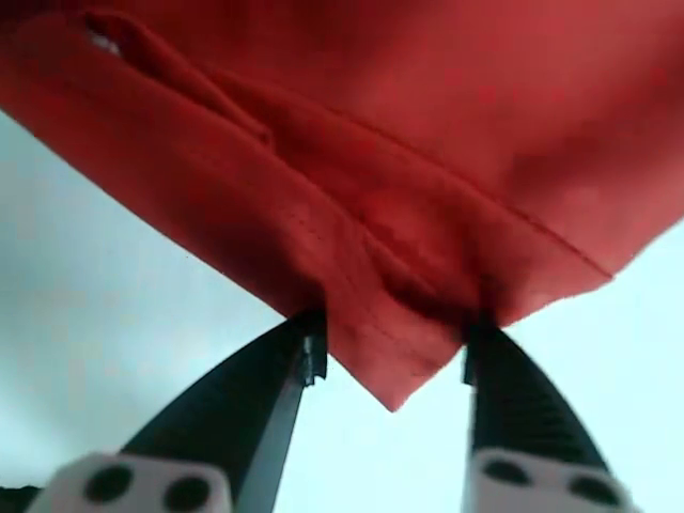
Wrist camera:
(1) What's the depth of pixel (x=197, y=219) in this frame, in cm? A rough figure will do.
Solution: 11 cm
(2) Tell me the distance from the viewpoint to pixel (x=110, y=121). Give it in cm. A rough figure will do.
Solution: 10 cm
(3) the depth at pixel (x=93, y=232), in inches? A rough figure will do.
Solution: 5 in
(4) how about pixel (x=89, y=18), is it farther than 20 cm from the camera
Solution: nope
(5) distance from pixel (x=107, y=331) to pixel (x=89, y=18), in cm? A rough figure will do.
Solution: 8 cm
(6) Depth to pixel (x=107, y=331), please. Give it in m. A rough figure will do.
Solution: 0.14 m
